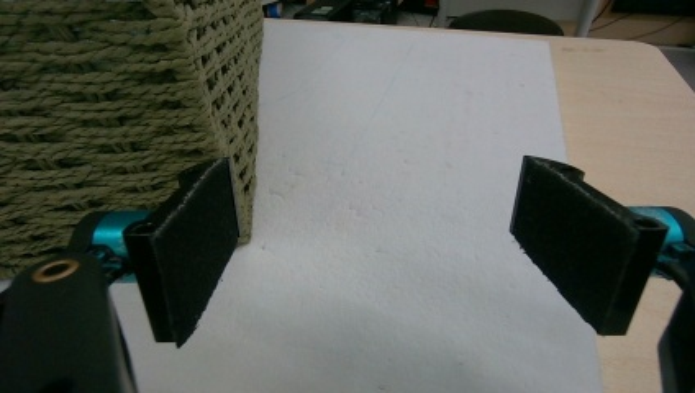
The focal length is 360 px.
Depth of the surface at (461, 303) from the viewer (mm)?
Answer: 141 millimetres
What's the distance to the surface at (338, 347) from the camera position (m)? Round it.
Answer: 0.13 metres
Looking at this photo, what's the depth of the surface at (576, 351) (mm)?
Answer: 126 millimetres
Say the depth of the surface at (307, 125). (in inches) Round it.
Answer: 10 inches
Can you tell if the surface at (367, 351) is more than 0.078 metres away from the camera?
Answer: yes
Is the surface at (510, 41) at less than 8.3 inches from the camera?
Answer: no
